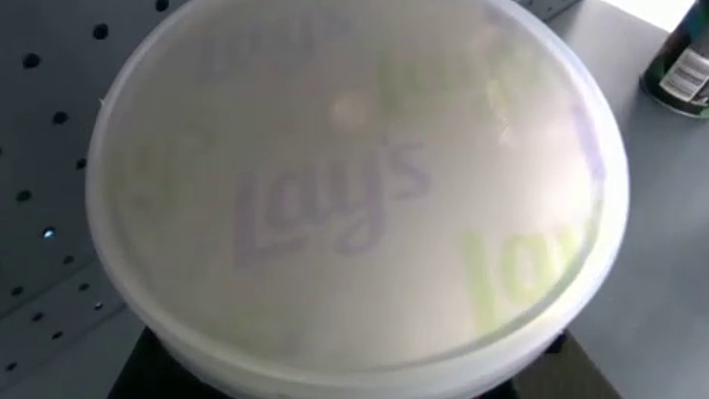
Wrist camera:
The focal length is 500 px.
Prompt: Estimate the distance between the camera and point <650, 344>. Use a full sentence.
Response: Point <650, 344> has a depth from the camera of 284mm.

Prompt: camera to point <685, 314> distance pls
Use a full sentence.
Response: The depth of point <685, 314> is 299mm.

Prompt: Which object has the greater depth, point <689, 38> or point <66, 390>? Use a full sentence.
Response: Out of point <689, 38> and point <66, 390>, the one further from the camera is point <689, 38>.

